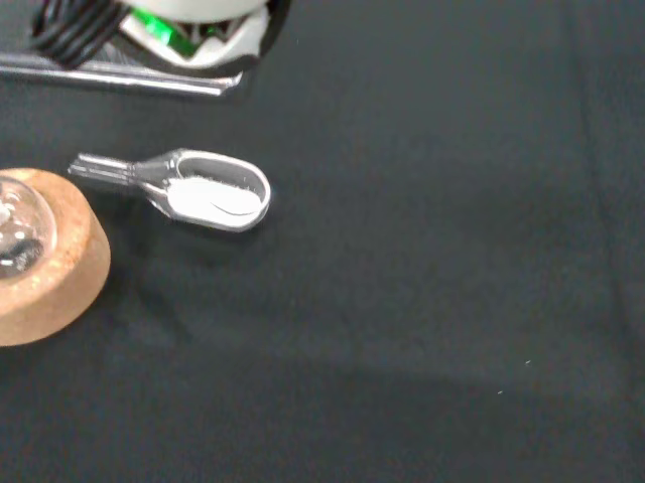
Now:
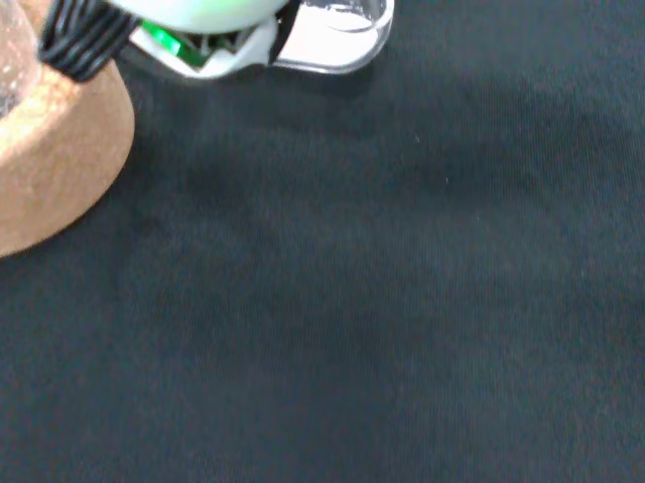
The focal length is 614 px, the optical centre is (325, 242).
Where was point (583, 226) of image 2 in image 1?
[362, 333]
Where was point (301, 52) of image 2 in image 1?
[216, 216]
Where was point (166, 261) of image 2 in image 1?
[127, 348]
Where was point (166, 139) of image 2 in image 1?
[130, 269]
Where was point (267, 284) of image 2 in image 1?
[184, 363]
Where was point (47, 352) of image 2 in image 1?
[58, 402]
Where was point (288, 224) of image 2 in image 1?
[199, 327]
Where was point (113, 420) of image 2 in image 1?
[94, 440]
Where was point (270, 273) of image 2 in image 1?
[186, 357]
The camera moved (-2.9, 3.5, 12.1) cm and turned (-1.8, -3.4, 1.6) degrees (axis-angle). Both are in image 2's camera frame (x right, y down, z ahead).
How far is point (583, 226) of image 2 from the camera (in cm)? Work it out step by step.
Match in image 1: (362, 333)
Lens distortion: small
Without the rotation = (362, 333) rotated by (1.8, 3.4, -1.6) degrees = (401, 312)
Shift in x = 401 - 583 = -182 px
Pixels from centre = 401 - 325 = 76 px
Depth = (focal length * move right - pixels from centre * move ahead) / shift = (614 * (-2.9) - 76 * 12.1) / (-182) = (-1780.6 - 919.6) / (-182) = -2700.2 / (-182) = 14.8 cm
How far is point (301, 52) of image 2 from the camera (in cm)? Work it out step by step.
Match in image 1: (216, 216)
Lens distortion: small
Without the rotation = (216, 216) rotated by (1.8, 3.4, -1.6) degrees = (252, 199)
Shift in y = 199 - 52 = 147 px
Pixels from centre = 199 - 242 = -43 px
Depth = (focal length * move down - pixels from centre * move ahead) / shift = (614 * 3.5 - (-43) * 12.1) / 147 = (2149 - (-520.3)) / 147 = 2669.3 / 147 = 18.2 cm
